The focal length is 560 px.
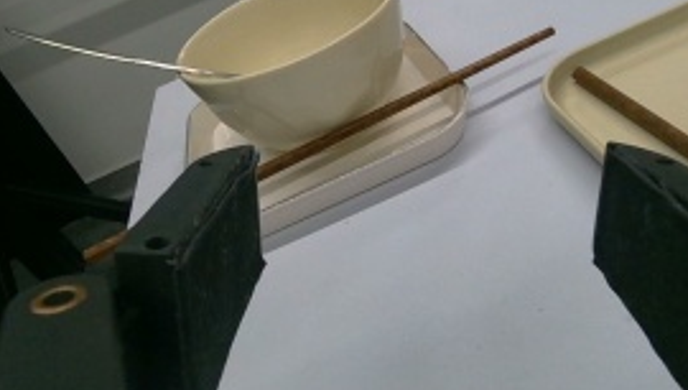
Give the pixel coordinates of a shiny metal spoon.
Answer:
(108, 57)

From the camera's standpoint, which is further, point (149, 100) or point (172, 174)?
point (149, 100)

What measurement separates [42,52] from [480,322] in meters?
1.49

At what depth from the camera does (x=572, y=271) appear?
0.626 ft

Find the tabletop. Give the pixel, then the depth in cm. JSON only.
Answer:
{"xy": [444, 276], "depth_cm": 21.1}

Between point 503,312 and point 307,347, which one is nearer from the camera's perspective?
point 503,312

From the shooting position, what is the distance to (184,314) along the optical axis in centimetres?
7.2

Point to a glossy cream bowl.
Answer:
(296, 57)

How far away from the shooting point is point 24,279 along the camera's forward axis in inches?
55.82

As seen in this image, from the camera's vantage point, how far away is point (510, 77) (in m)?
0.29

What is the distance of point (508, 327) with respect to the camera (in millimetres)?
185

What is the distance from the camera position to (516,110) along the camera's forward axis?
0.879 ft

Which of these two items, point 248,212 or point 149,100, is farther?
point 149,100

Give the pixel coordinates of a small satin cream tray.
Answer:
(380, 151)

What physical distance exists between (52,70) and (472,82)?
139.8 cm

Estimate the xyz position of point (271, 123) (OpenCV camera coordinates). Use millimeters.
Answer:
(-34, -34, 264)

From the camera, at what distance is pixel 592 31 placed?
0.965 feet

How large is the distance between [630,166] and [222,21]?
0.28m

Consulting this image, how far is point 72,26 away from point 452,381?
145.0 cm

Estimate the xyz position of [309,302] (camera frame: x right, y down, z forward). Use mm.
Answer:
(-13, 43, 227)

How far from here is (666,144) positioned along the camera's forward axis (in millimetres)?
215
